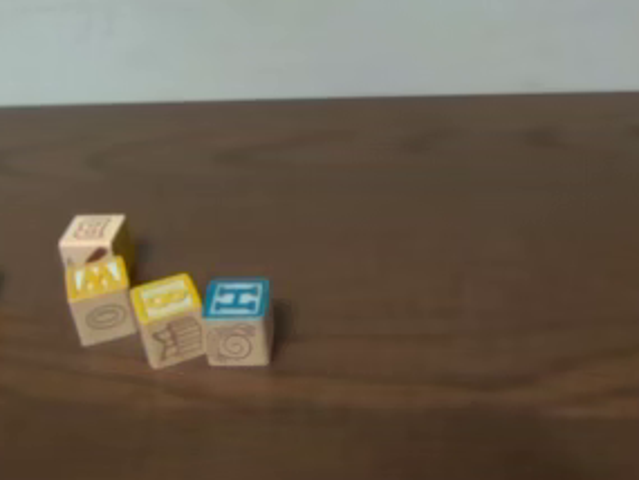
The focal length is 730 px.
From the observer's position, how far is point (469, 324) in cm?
36.6

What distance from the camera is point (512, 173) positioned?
19.02 inches

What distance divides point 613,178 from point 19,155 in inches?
17.03

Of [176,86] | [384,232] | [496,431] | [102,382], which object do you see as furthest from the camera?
[176,86]

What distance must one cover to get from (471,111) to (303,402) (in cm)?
31.9

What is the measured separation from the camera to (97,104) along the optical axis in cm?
63.2

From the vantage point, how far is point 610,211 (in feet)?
1.443

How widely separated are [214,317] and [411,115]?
29.7 cm

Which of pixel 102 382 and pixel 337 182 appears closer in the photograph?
pixel 102 382

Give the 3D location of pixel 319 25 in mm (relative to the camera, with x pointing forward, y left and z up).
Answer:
(571, 0, 171)

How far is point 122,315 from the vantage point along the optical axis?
365 mm

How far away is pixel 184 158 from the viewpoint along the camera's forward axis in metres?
0.535

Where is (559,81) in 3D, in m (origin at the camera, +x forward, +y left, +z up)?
(0.575, -0.192, 0.127)

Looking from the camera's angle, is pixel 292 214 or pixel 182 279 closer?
pixel 182 279

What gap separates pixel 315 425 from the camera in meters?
0.320

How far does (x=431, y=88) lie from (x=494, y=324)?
0.916 ft

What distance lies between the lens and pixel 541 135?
526 mm

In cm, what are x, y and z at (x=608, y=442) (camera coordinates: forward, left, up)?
(30.0, -11.8, -8.2)

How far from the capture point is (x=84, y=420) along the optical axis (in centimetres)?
33.0

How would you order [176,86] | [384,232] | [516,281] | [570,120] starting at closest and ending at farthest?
[516,281]
[384,232]
[570,120]
[176,86]

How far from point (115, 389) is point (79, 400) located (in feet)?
0.054

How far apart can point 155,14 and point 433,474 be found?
0.435 m
